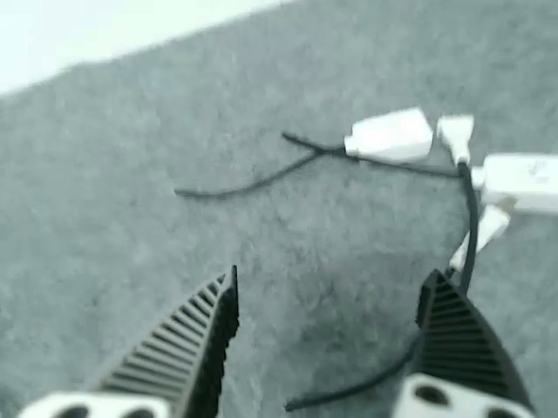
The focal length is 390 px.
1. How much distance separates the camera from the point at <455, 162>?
about 27.5cm
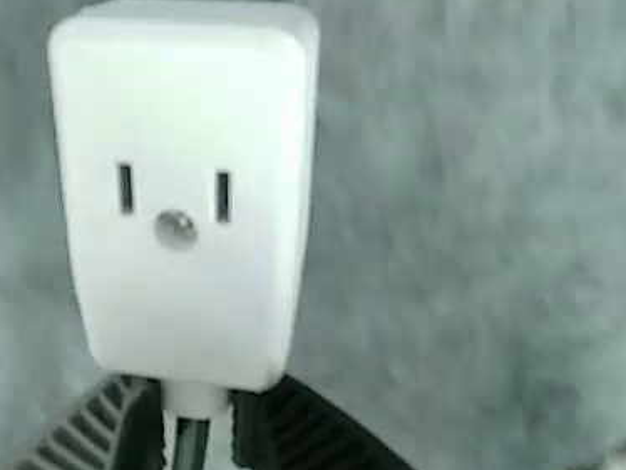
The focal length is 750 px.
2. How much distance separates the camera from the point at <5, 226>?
about 15.0cm
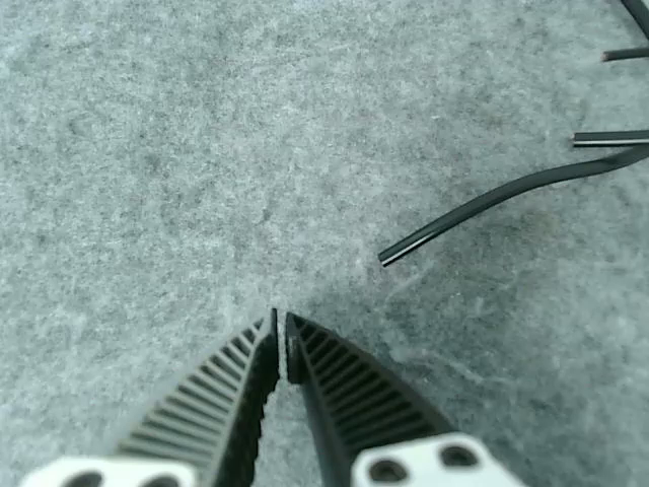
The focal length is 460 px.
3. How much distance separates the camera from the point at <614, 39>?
about 18.4cm
